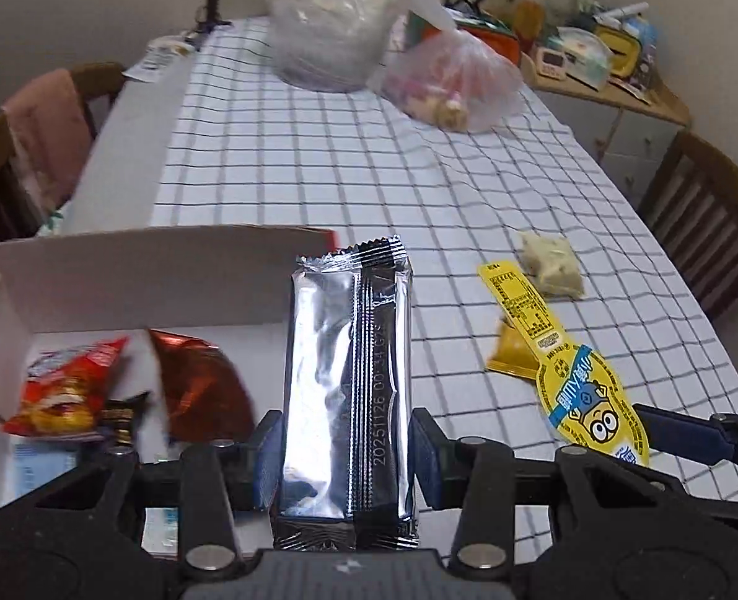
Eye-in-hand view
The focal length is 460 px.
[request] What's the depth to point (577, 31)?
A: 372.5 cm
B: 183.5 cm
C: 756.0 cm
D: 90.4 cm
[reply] D
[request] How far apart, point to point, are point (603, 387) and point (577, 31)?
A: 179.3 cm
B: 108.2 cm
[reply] B
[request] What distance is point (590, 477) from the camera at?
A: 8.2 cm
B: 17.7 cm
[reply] A
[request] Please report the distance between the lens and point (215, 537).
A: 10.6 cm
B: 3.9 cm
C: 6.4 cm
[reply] C
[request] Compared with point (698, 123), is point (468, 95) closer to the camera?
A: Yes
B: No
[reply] A
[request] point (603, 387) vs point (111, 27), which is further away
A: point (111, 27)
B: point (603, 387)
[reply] A
